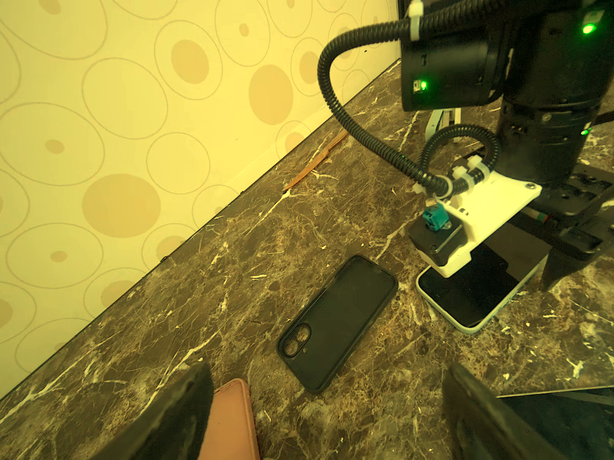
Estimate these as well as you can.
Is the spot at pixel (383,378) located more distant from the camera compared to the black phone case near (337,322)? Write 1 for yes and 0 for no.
0

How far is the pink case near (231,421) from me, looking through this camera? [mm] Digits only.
275

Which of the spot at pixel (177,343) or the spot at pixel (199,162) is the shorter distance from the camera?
spot at pixel (177,343)

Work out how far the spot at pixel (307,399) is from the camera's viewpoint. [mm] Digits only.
262

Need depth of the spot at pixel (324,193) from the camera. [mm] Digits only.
443

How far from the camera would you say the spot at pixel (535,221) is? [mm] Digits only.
179

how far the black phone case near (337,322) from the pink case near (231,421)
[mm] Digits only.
144

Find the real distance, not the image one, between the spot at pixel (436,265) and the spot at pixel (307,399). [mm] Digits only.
182

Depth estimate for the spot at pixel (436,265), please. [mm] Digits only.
186

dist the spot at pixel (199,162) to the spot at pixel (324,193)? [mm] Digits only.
249

